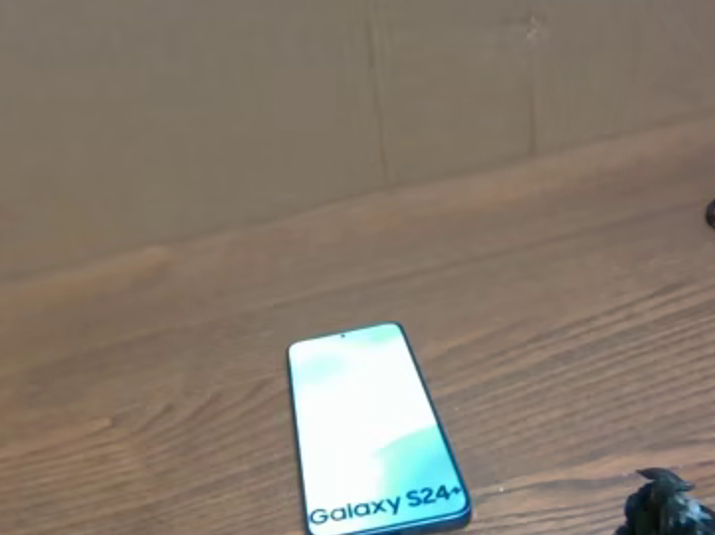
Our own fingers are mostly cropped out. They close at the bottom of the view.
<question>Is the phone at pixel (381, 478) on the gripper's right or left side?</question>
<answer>right</answer>
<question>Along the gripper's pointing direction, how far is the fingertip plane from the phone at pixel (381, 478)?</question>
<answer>~17 centimeters</answer>
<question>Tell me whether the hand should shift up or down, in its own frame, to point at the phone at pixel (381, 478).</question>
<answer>down</answer>
